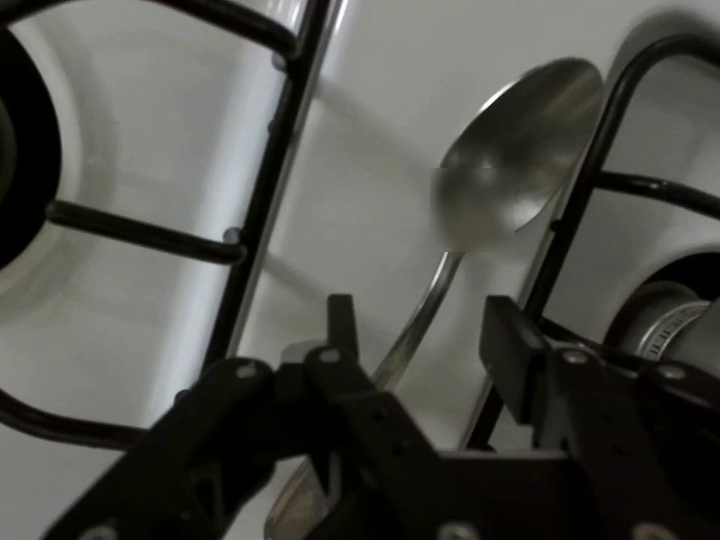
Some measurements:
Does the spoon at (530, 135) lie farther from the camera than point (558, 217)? No
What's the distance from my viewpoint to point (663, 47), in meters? 0.203 m
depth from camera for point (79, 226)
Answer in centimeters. 13.0 cm
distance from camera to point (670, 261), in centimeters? 25.7 cm
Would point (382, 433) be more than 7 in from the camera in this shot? No
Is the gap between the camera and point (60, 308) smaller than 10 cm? No
